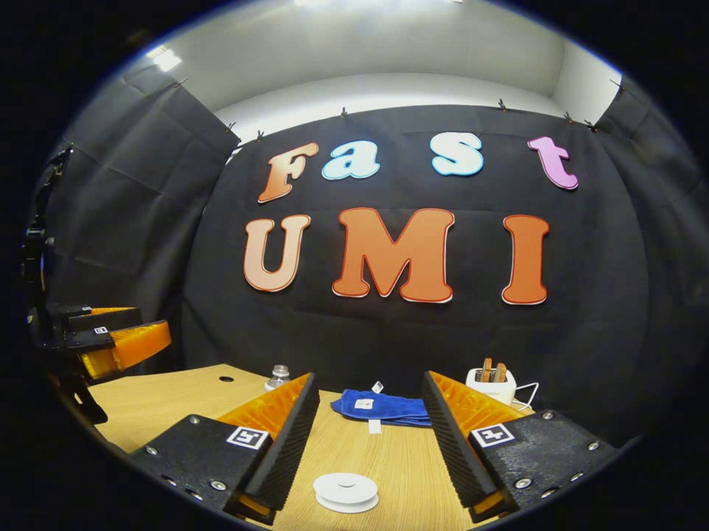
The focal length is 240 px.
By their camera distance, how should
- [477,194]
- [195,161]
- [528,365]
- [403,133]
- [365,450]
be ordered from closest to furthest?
[365,450] < [528,365] < [477,194] < [403,133] < [195,161]

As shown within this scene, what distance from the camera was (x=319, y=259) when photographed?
78.4 cm

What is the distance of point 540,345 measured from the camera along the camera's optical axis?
0.49 meters

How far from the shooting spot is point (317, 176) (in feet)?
2.96

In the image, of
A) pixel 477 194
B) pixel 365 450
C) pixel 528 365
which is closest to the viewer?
pixel 365 450

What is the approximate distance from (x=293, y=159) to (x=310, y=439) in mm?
1184

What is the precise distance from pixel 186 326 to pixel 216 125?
58.65 inches

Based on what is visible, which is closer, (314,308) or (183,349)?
(314,308)

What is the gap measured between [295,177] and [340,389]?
961mm

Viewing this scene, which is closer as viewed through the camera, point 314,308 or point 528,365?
point 528,365

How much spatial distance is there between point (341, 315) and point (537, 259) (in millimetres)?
626

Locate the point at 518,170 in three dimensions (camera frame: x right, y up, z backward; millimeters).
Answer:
(561, 382, -617)

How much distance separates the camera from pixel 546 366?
46.6 cm

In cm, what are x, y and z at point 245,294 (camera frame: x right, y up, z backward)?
(-42.1, -12.4, -84.0)

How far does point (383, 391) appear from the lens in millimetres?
647

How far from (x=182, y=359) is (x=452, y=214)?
1.30m

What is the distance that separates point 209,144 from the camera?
1.11 meters

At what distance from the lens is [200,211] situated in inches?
40.68

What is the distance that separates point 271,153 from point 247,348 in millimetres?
1061

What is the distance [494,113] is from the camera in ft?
2.35

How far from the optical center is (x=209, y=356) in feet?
2.73

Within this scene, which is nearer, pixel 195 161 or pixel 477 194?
pixel 477 194

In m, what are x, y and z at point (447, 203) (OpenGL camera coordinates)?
(0.291, 0.227, -0.687)
